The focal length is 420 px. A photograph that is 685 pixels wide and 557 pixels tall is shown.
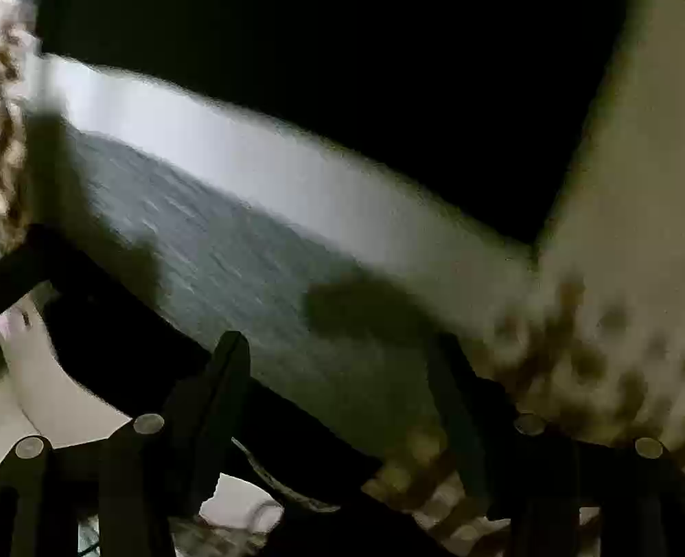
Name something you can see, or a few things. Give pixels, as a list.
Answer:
- dark garment [327,42]
- white band [272,161]

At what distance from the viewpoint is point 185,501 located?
6.8 centimetres

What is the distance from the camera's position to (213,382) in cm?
9.5

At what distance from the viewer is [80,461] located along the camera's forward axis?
69 millimetres

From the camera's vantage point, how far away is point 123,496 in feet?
0.189

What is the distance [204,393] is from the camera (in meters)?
0.092

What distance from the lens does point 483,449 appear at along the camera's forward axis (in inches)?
2.96
